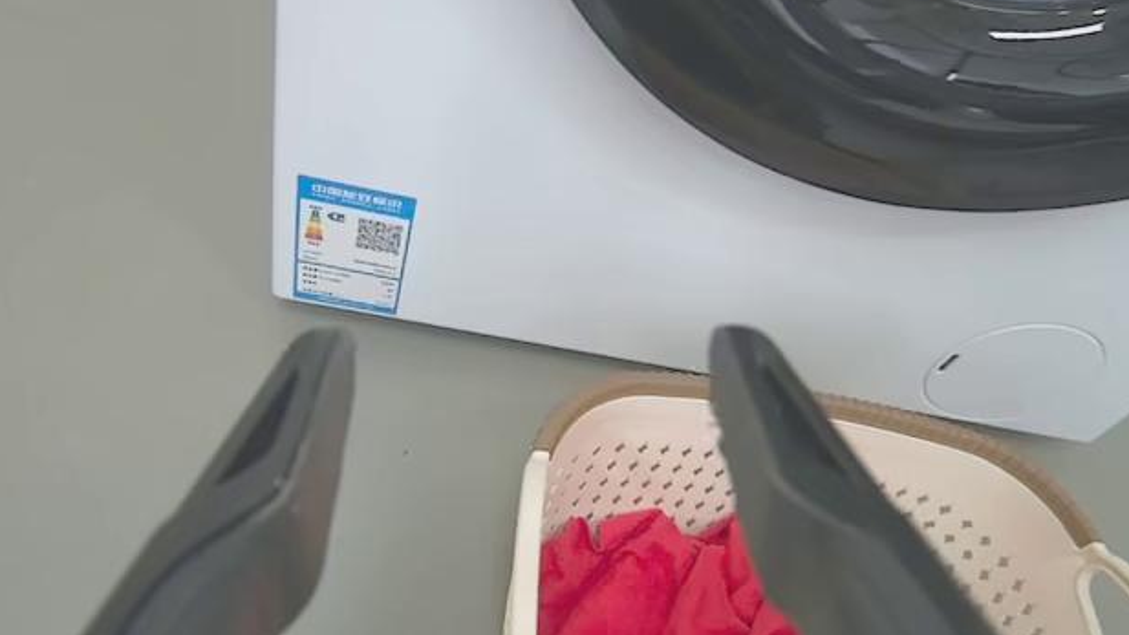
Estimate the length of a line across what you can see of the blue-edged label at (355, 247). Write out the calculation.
True size ≈ 6.6 cm
Edges: (296, 236), (405, 257)
Size in the image = √((405 - 296)² + (257 - 236)²) = 111 px
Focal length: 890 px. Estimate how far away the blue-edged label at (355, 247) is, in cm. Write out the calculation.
Distance from the camera = focal length × true size / size in the image = 890 × 6.6 / 111 = 52.9 cm
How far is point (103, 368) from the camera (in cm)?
54.0
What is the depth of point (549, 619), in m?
0.458
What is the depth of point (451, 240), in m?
0.521
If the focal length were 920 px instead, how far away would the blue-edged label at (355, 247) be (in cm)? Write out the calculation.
Distance from the camera = focal length × true size / size in the image = 920 × 6.6 / 111 = 54.7 cm
